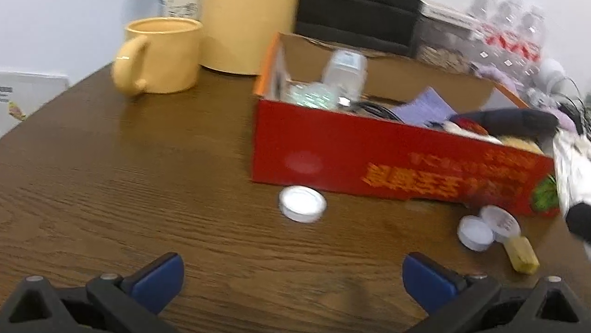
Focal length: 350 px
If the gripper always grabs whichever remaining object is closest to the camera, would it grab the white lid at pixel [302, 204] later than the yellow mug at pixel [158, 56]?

no

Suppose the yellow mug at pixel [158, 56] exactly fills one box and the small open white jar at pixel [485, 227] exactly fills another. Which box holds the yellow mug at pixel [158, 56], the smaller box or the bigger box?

the bigger box

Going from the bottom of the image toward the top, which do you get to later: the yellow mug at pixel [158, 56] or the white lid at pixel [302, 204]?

the yellow mug

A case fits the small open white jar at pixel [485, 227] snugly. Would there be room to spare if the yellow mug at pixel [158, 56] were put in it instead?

no

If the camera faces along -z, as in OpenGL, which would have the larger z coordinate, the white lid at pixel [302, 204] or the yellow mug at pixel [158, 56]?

the white lid

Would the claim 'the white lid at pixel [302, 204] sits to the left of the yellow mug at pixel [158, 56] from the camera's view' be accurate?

no

